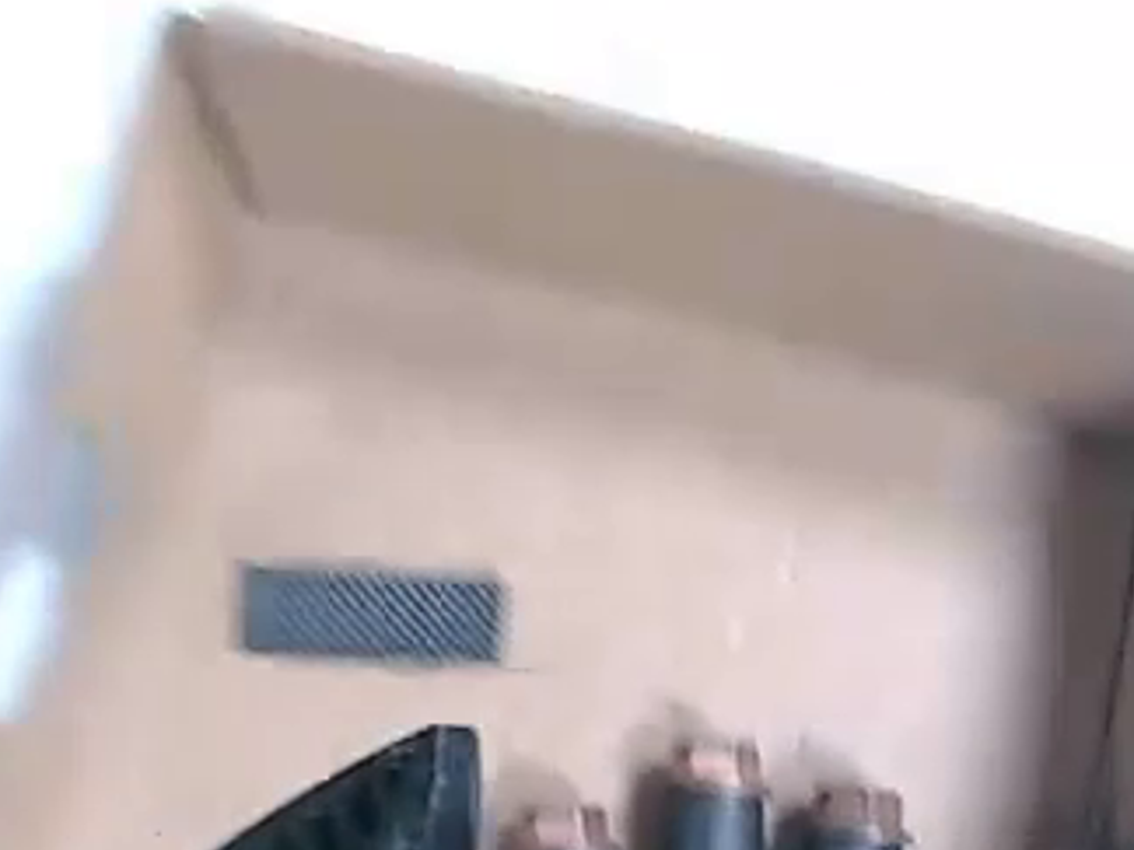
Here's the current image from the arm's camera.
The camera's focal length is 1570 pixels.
To protect a centred gripper from the flat black strip at [376, 613], on which side should a bumper pad go, left or right? -> left
If you counted objects on each side of the photo's vertical midline, which side's count, right or left, would leave out the flat black strip at [376, 613]? -> right
